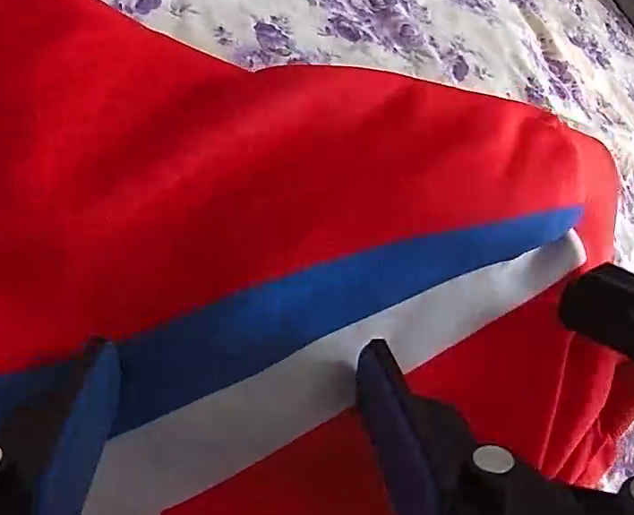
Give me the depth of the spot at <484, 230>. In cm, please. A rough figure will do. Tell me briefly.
Close to 15cm.
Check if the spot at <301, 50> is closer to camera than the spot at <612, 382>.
Nope
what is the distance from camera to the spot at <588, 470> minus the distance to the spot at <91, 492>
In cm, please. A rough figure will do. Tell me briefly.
Around 6cm deeper.
